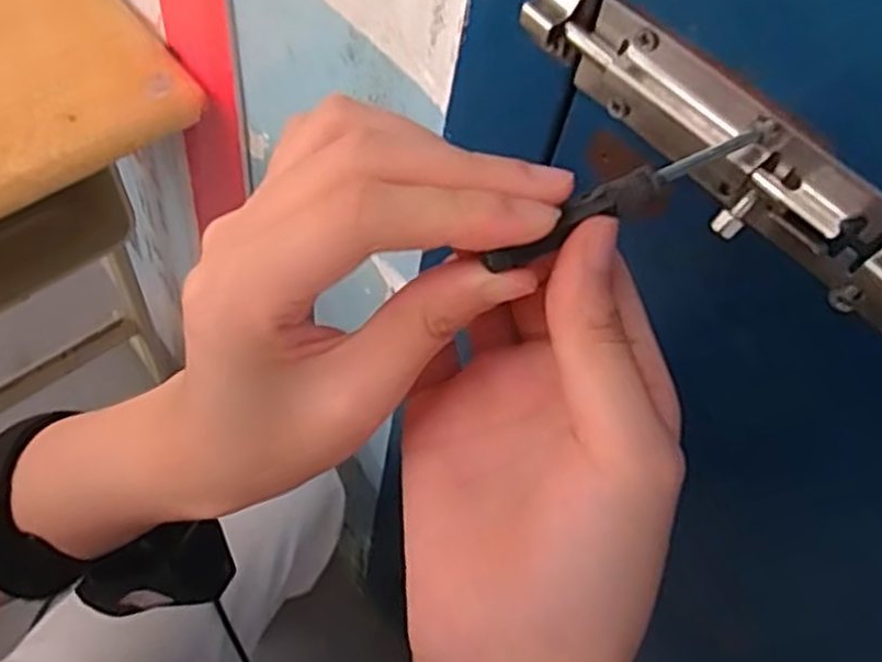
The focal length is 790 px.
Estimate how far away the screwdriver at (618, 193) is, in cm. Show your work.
Edges: (482, 263), (758, 134)
Physical span across the view ≈ 7.8 cm
Apparent span = √((758 - 482)² + (263 - 134)²) = 305 px
Distance from the camera = focal length · physical span / apparent span = 790 · 7.8 / 305 = 20.2 cm
